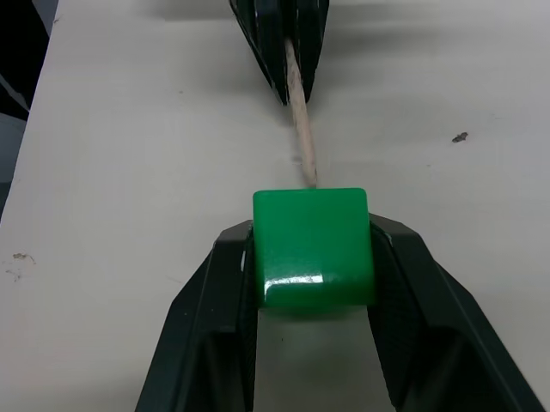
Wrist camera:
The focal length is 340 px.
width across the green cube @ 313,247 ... 2.7 cm
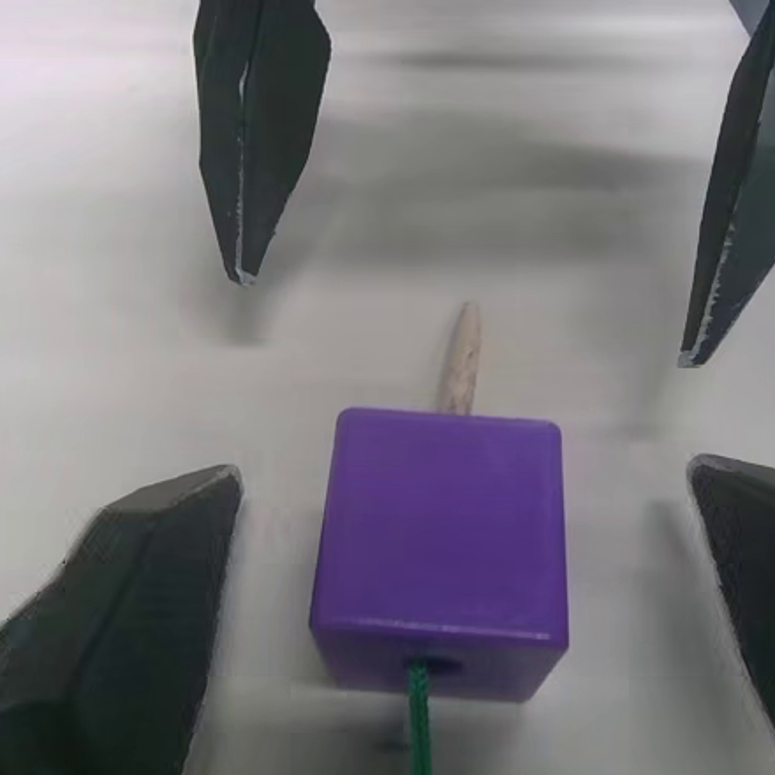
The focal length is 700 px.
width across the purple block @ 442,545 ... 2.8 cm
